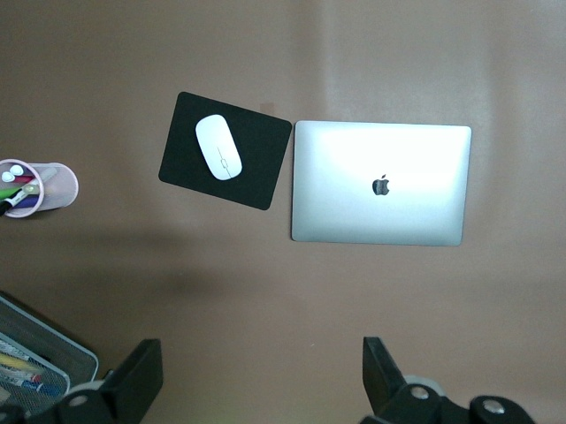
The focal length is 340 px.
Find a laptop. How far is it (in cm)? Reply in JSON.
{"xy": [374, 183], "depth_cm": 59.9}
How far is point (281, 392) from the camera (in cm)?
66.1
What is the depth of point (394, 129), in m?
0.588
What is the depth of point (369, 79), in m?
0.585
